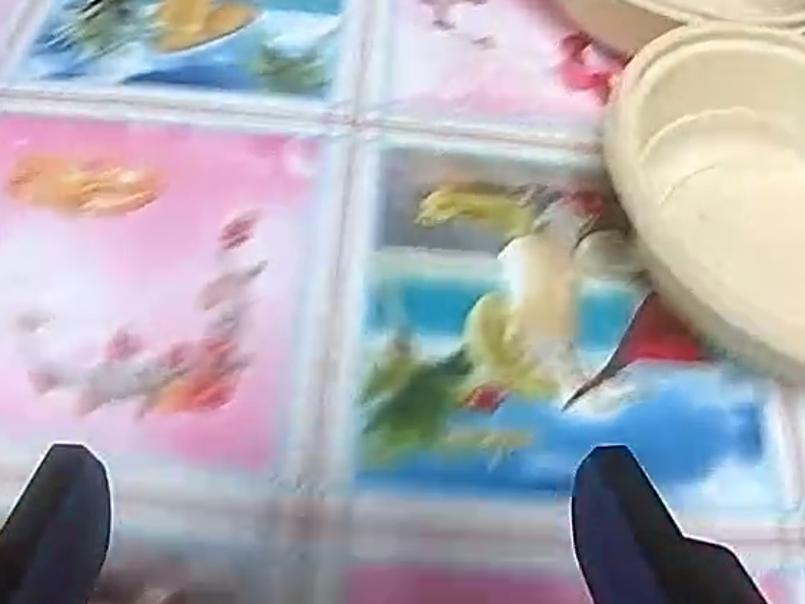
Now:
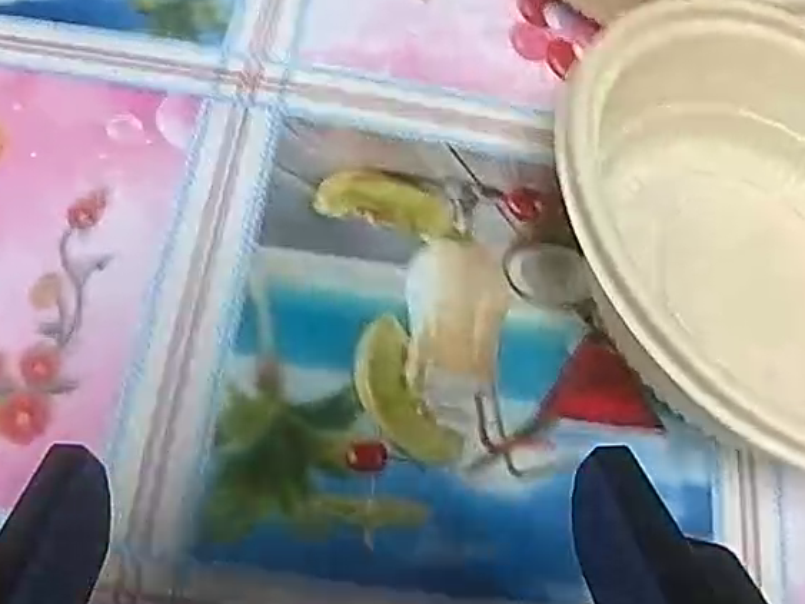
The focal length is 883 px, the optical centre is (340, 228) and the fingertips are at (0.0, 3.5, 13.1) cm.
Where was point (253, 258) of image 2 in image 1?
[377, 258]
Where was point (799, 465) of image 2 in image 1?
out of view
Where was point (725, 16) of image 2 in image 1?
[728, 37]
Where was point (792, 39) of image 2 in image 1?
[786, 50]
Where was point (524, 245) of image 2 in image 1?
[589, 232]
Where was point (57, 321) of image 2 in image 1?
[225, 317]
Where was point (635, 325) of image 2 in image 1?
[685, 284]
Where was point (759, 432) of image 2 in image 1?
[788, 343]
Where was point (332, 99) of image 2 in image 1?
[423, 133]
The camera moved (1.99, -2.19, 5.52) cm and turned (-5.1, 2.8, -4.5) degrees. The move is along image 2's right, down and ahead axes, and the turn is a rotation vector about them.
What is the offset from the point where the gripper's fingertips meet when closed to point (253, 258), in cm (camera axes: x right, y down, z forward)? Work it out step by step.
In image 1: (377, 258)
Lens distortion: small
Corrected for the turn = (377, 258) rotated by (5.1, -2.8, 4.5) degrees = (334, 181)
Parallax in x = 334 − 253 = 81 px
Pixels from centre = 334 − 340 = -6 px
Depth = (focal length × move right − pixels from centre × move ahead) / parallax = (883 × 1.99 − (-6) × 5.52) / 81 = (1757.17 − (-33.12)) / 81 = 1790.29 / 81 = 22.1 cm
Right of the camera = (x − centre x) × depth / focal length = (253 − 340) × 22.1 / 883 = -2.2 cm
Down from the camera = (y − centre y) × depth / focal length = (258 − 228) × 22.1 / 883 = 0.8 cm
Offset = (right, down, depth) − fingertips = (-2.2, 0.8, 22.1) − (0.0, 3.5, 13.1) = (-2.2, -2.7, 9.0) cm
If I closed now, would that point be between the fingertips? no
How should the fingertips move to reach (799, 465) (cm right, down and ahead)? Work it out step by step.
In image 1: out of view, so can't triangulate
Depth by eye ≈ 15.7 cm
Right of the camera ≈ 9.3 cm
Down from the camera ≈ 4.8 cm
Offset = (right, down, depth) − fingertips = (9.3, 4.8, 15.7) − (0.0, 3.5, 13.1) = (9.3, 1.3, 2.6) cm
If I closed now, would that point be between the fingertips? no
